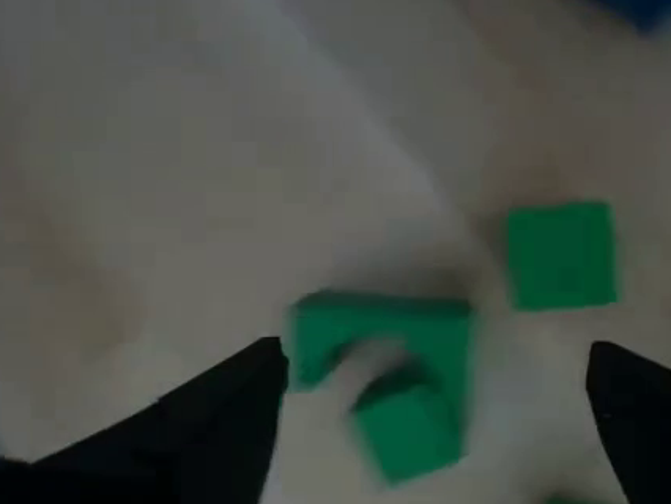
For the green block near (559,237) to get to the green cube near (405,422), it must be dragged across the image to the left.
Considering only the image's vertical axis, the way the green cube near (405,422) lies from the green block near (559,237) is down.
